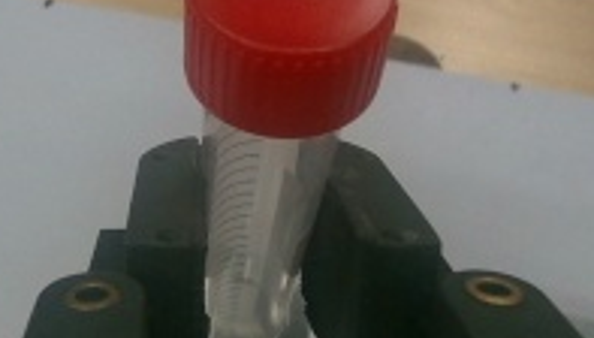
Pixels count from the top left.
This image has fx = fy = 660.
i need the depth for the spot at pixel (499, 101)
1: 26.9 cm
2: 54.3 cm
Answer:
1
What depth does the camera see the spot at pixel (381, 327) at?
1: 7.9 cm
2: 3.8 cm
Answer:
1
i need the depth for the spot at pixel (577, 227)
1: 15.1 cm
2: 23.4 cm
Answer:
2
